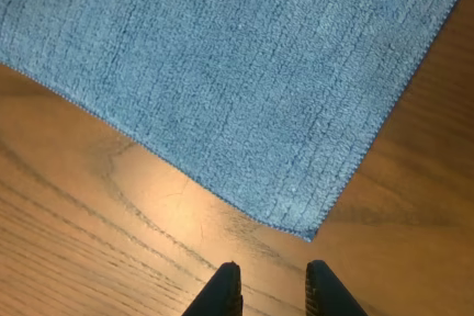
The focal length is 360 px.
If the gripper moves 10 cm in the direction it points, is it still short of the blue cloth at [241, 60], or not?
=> Yep.
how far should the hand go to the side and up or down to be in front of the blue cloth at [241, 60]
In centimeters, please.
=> 1.5 cm to the left, 3.9 cm up.
